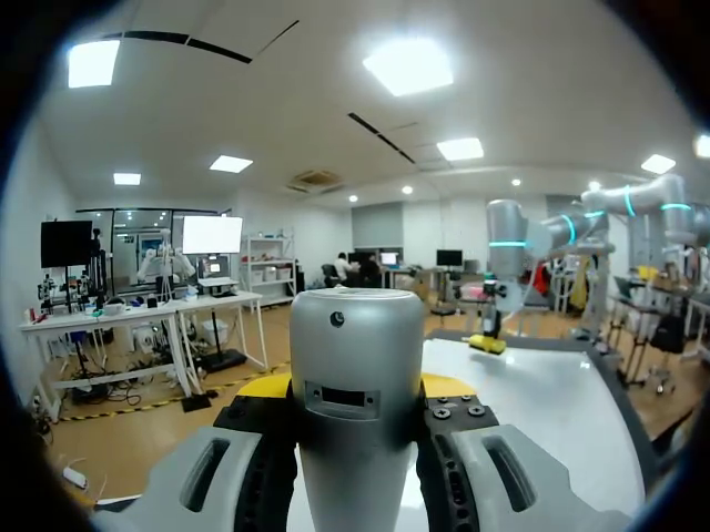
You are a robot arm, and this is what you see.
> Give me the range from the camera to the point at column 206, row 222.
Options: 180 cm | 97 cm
180 cm
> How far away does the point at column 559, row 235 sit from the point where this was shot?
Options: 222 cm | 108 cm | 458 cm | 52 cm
52 cm
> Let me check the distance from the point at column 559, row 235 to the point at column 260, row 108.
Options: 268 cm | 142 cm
268 cm
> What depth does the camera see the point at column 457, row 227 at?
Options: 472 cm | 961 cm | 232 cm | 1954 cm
472 cm
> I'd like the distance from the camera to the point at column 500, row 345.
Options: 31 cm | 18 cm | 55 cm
55 cm
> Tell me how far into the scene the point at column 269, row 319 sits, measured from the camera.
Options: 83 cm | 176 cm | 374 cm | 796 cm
374 cm
